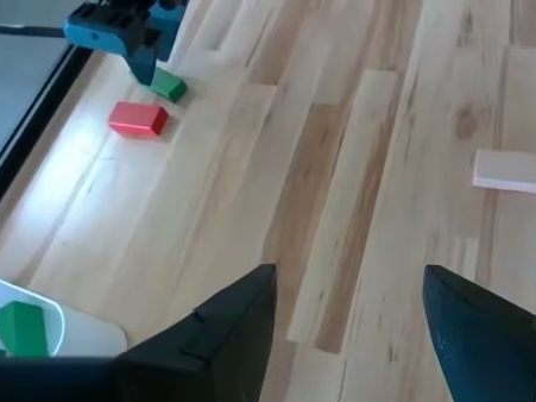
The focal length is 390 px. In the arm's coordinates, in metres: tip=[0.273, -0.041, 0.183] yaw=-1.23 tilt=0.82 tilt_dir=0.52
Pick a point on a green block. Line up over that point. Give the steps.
Green block: at (16, 320)
Where the gripper would land: (387, 359)
Offset right in the image ≈ -0.300 m
Offset up in the image ≈ 0.031 m
Image right, in the arm's axes = (cos(yaw), sin(yaw)) = (cos(-1.23), sin(-1.23)) = (0.334, -0.942)
Image up, in the arm's axes = (-sin(yaw), cos(yaw)) = (0.942, 0.334)
Move = offset right × image right + offset up × image up = -0.300 × (0.334, -0.942) + 0.031 × (0.942, 0.334) = (-0.071, 0.293) m
Target = tip + move = (0.273, -0.041) + (-0.071, 0.293) = (0.202, 0.252) m
Distance to move = √((-0.071)² + 0.293²) = 0.301 m
Lined up to begin with (within 0.02 m)? 0.301 ≥ 0.02, so no
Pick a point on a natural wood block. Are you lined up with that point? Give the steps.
Natural wood block: at (517, 171)
Where the gripper would land: (387, 359)
Offset right in the image ≈ 0.116 m
Offset up in the image ≈ 0.138 m
Image right, in the arm's axes = (cos(yaw), sin(yaw)) = (cos(-1.23), sin(-1.23)) = (0.334, -0.942)
Image up, in the arm's axes = (-sin(yaw), cos(yaw)) = (0.942, 0.334)
Move = offset right × image right + offset up × image up = 0.116 × (0.334, -0.942) + 0.138 × (0.942, 0.334) = (0.169, -0.063) m
Target = tip + move = (0.273, -0.041) + (0.169, -0.063) = (0.442, -0.104) m
Distance to move = √(0.169² + (-0.063)²) = 0.180 m
Lined up (within 0.02 m)? 0.180 ≥ 0.02, so no
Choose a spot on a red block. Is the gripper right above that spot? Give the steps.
Red block: at (137, 119)
Where the gripper would land: (387, 359)
Offset right in the image ≈ -0.249 m
Offset up in the image ≈ 0.249 m
Image right, in the arm's axes = (cos(yaw), sin(yaw)) = (cos(-1.23), sin(-1.23)) = (0.334, -0.942)
Image up, in the arm's axes = (-sin(yaw), cos(yaw)) = (0.942, 0.334)
Move = offset right × image right + offset up × image up = -0.249 × (0.334, -0.942) + 0.249 × (0.942, 0.334) = (0.151, 0.318) m
Target = tip + move = (0.273, -0.041) + (0.151, 0.318) = (0.424, 0.277) m
Distance to move = √(0.151² + 0.318²) = 0.352 m
Lined up (within 0.02 m)? 0.352 ≥ 0.02, so no
